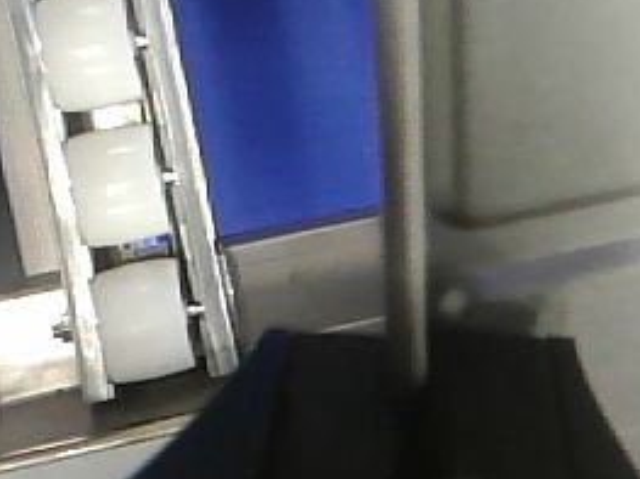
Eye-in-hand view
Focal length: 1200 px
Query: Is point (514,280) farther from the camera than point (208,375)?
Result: no
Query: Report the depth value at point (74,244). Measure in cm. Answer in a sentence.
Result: In this image, the depth of point (74,244) is roughly 29.5 centimetres.
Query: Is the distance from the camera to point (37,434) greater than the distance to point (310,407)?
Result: yes
